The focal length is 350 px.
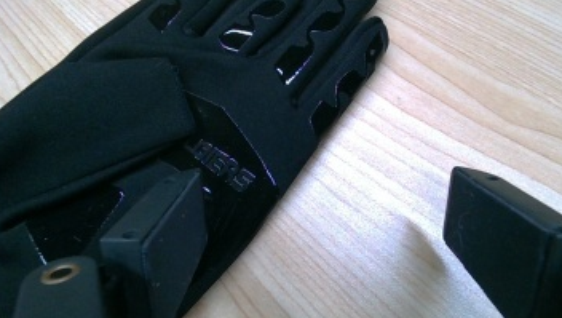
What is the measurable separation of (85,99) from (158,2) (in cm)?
6.0

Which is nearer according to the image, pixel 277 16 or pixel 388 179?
pixel 388 179

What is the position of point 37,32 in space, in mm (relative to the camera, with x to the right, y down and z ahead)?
(-109, -57, 160)

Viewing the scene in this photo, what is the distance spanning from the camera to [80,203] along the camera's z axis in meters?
0.097

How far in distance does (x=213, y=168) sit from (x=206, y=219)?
0.017 m

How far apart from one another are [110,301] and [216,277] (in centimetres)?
5.1

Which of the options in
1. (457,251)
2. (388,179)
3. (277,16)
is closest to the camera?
(457,251)

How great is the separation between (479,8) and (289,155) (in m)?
0.122

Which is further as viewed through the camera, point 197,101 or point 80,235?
point 197,101

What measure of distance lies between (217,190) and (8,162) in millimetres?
66

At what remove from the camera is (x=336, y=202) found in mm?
118

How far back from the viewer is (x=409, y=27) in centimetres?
15.7

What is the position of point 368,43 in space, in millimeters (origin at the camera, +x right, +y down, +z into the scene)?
(35, -46, 139)

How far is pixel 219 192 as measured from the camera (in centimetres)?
10.9

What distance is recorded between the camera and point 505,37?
0.152 metres

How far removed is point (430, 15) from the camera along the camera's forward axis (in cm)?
16.0

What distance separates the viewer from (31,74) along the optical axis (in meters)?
0.149

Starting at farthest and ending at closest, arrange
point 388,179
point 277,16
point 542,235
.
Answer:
point 277,16 > point 388,179 > point 542,235

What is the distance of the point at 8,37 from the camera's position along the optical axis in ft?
0.522

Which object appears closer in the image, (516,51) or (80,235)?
(80,235)

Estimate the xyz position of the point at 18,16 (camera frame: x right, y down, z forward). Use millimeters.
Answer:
(-122, -66, 166)

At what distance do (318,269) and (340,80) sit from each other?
2.75 inches

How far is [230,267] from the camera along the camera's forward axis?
0.109m
